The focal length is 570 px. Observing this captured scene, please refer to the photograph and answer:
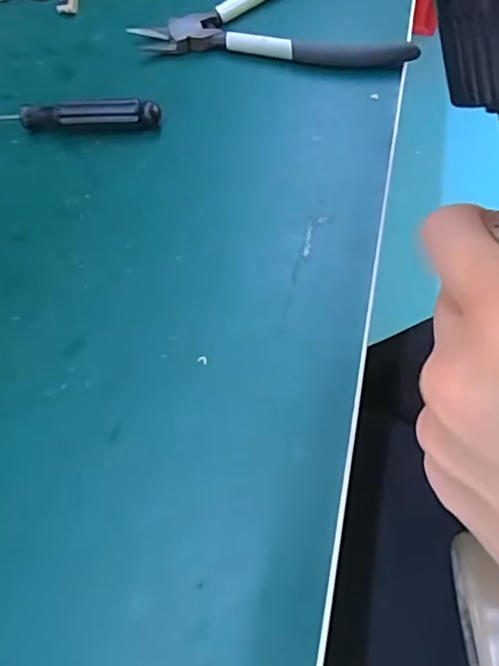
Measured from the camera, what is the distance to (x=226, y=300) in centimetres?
22.6

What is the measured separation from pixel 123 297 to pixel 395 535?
0.542 feet

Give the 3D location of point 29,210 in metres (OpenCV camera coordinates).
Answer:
(-0.089, -0.056, 0.255)

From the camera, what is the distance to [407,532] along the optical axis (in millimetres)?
284

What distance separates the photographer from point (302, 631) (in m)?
0.176

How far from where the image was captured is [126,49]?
30.2 centimetres

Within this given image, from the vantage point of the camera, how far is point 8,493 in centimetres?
20.2

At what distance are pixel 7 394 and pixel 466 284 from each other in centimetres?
15.8

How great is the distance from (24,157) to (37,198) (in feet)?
0.087

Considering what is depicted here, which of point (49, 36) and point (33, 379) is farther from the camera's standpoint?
point (49, 36)

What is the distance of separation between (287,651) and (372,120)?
0.213 m

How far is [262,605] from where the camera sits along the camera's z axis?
0.181 metres

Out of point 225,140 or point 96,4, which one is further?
point 96,4

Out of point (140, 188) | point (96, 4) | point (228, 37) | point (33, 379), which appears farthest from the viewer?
point (96, 4)

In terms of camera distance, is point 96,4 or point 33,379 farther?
point 96,4

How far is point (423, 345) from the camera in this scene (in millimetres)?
362

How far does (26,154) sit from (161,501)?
0.553 feet

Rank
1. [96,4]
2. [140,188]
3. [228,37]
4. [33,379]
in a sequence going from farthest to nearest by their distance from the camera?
[96,4] > [228,37] > [140,188] > [33,379]

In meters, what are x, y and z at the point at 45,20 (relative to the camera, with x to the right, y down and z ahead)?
(-0.115, -0.180, 0.320)

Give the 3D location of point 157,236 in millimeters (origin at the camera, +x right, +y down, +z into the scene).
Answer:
(-36, -43, 242)

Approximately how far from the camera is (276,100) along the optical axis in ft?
0.920

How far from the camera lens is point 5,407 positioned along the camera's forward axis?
215 mm

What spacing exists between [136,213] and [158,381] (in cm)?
7.6
